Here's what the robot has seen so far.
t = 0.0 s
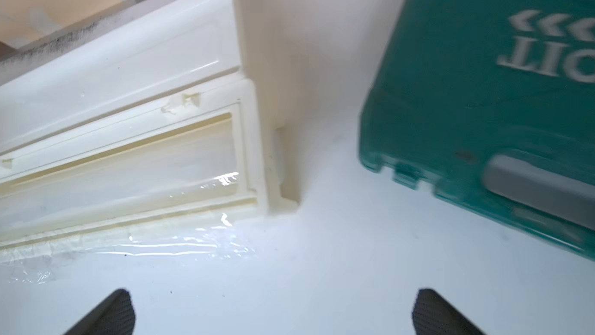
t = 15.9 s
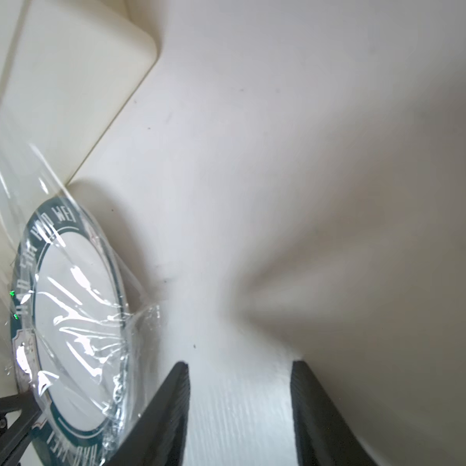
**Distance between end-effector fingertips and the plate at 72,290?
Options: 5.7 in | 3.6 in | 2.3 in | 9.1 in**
5.7 in

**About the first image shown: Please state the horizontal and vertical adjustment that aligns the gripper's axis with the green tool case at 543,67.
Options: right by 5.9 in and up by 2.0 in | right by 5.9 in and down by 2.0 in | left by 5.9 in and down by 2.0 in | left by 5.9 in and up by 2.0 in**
right by 5.9 in and up by 2.0 in

